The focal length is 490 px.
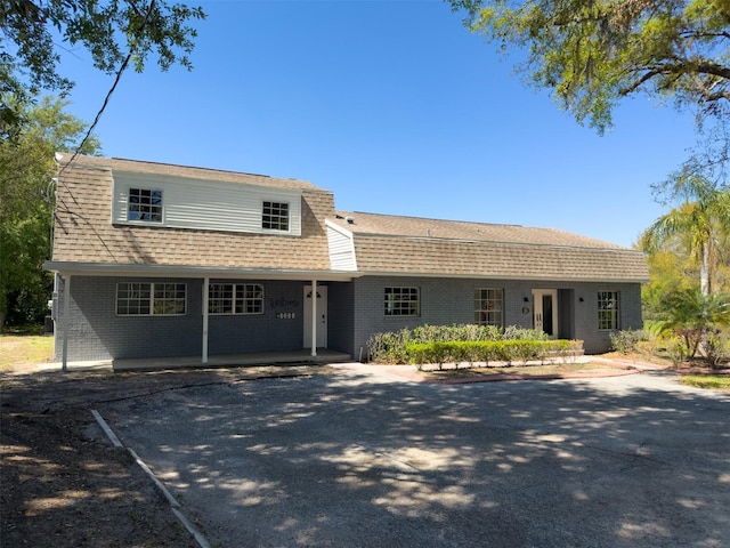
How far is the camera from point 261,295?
52.7 ft

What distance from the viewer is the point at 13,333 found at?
2341cm

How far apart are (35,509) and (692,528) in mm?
5476

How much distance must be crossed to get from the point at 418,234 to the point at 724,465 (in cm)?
1285

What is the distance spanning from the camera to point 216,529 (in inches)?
160

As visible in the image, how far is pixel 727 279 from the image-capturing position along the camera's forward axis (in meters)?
32.3

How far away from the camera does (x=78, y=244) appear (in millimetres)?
13008

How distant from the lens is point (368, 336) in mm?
15031

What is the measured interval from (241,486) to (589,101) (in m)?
12.1

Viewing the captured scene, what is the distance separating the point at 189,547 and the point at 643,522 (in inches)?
149

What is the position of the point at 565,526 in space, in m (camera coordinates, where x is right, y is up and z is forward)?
(1.70, -2.15, 4.14)

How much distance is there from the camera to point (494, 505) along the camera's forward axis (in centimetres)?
459

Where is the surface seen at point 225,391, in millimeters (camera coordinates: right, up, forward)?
(-2995, -2506, 10438)

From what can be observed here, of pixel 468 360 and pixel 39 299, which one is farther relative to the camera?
pixel 39 299

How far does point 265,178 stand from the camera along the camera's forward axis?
61.8 ft

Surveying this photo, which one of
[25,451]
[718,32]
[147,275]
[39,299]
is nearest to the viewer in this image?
[25,451]

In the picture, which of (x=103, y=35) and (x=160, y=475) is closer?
(x=160, y=475)

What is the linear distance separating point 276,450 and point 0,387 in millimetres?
7324

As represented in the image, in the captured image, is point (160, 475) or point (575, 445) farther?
point (575, 445)

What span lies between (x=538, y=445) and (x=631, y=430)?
74.8 inches

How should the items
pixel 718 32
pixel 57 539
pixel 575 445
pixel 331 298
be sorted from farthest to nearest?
pixel 331 298 > pixel 718 32 > pixel 575 445 > pixel 57 539

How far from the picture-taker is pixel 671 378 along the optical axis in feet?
42.4

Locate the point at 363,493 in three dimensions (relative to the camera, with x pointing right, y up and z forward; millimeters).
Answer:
(-17, -2197, 4871)
